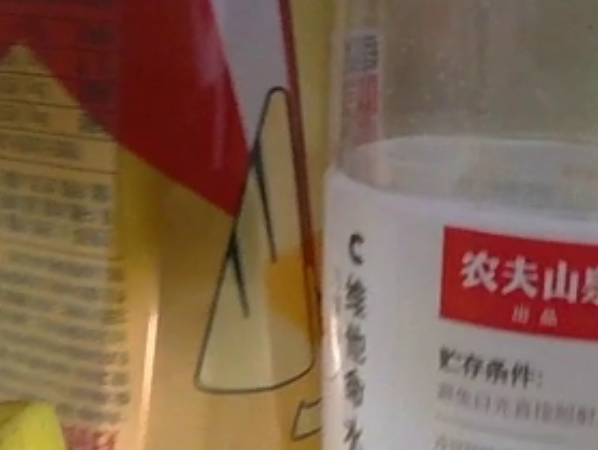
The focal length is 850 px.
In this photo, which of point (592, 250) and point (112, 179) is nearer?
point (592, 250)

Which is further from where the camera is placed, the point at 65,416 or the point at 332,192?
the point at 65,416

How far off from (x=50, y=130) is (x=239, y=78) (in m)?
0.027

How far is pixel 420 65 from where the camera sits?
0.106 meters

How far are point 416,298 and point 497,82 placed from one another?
0.028m

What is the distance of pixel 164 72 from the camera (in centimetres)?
11.3

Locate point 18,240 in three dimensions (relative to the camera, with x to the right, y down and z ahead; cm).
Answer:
(-3.9, 0.2, 13.1)

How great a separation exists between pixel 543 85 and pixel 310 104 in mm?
35

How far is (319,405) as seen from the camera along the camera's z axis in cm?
13.0

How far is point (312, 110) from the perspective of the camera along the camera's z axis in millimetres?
120

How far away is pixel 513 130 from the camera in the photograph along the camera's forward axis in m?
0.099

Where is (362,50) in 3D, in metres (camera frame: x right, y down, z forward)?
(0.008, -0.023, 0.110)

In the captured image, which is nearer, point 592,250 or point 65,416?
point 592,250

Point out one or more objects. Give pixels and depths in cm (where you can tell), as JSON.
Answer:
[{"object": "clear white-labelled bottle", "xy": [571, 261]}, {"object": "red-labelled bottle", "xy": [130, 110], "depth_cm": 11.5}]

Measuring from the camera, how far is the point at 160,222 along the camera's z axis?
0.394 ft

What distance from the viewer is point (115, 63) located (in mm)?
114

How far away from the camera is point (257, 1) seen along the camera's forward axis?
0.112m

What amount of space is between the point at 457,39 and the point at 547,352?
0.130ft
